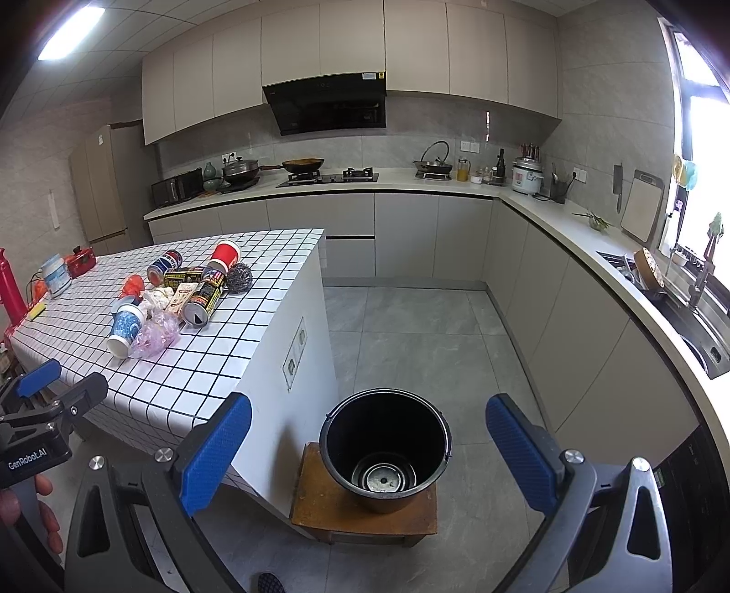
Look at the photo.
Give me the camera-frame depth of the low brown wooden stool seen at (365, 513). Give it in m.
approximately 0.556 m
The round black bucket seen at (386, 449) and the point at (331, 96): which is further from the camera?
the point at (331, 96)
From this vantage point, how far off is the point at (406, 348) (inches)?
approximately 65.1 in
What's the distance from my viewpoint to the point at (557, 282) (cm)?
approximately 106.0 cm
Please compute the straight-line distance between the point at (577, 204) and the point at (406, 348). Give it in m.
approximately 1.592 m
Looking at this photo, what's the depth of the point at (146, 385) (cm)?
approximately 32.1 cm
